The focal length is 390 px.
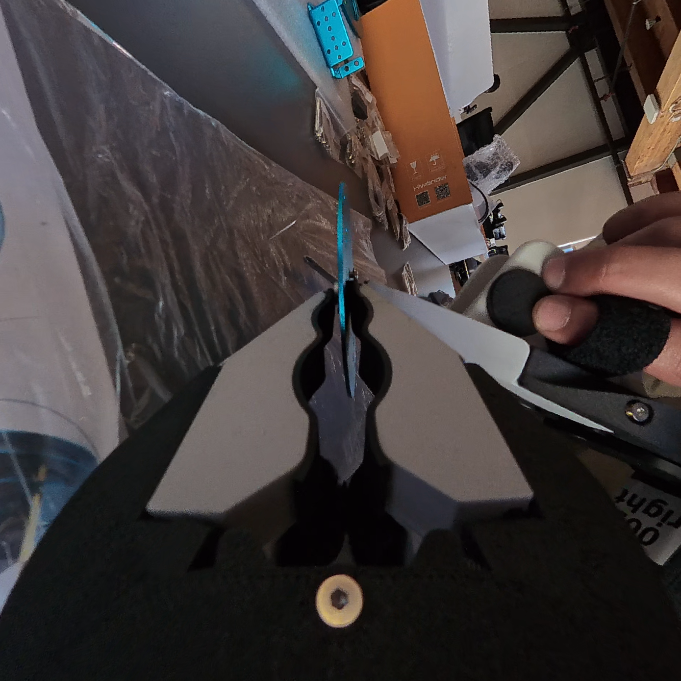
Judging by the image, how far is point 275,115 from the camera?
23.0 centimetres

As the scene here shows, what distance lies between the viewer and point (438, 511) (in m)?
0.07

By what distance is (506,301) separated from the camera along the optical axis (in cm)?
14.5

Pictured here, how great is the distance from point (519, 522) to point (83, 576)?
0.213 ft

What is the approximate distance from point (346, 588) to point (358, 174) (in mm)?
362

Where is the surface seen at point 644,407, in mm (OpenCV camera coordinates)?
(98, 21, 125)

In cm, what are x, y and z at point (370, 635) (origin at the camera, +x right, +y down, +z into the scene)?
(0.4, 3.5, 4.8)

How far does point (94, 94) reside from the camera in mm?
120

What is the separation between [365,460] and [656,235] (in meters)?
0.13

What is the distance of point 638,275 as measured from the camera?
0.12 meters

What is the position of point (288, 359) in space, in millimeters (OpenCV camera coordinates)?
(-13, 4, 97)

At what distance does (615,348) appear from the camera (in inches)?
4.95

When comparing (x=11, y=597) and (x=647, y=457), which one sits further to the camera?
(x=647, y=457)

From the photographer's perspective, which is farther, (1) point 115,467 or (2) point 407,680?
(1) point 115,467

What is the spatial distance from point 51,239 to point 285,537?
0.13m

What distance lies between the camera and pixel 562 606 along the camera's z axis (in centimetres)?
5.1

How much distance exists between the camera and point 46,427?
0.09 meters

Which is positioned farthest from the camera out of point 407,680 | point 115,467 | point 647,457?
point 647,457

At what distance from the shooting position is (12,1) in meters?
0.10

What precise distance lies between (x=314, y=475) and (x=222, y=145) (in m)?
0.16

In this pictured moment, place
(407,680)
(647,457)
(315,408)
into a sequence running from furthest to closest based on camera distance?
1. (315,408)
2. (647,457)
3. (407,680)

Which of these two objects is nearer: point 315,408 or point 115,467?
point 115,467

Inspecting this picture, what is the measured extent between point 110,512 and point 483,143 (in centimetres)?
256.8
